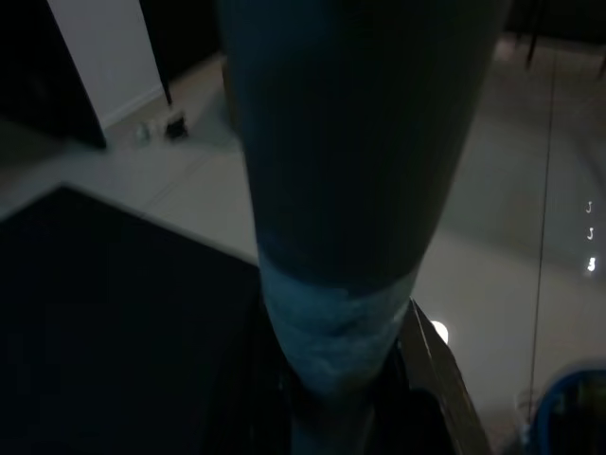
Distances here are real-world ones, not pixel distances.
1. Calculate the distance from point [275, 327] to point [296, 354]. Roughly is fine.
6mm.
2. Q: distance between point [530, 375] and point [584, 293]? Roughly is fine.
257mm.
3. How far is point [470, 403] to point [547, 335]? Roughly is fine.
873mm.
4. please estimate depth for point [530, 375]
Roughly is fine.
723mm.
